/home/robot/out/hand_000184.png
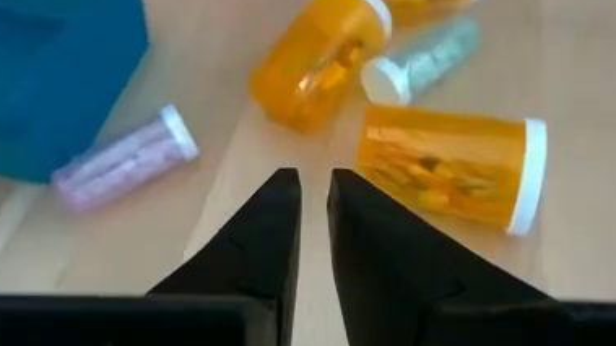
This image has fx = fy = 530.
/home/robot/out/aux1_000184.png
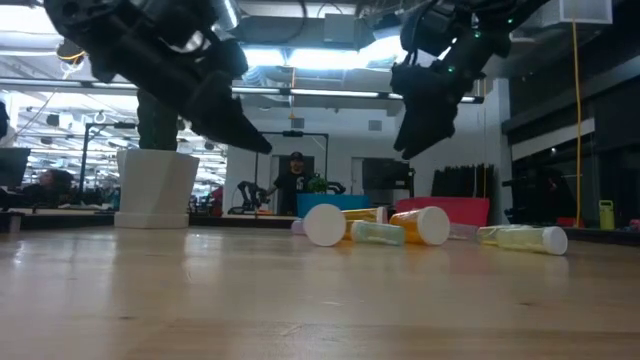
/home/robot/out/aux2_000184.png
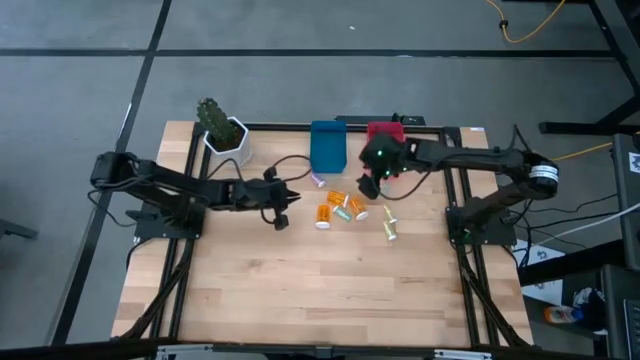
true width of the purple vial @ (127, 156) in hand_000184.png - 0.02 meters
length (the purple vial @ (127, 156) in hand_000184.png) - 0.06 meters
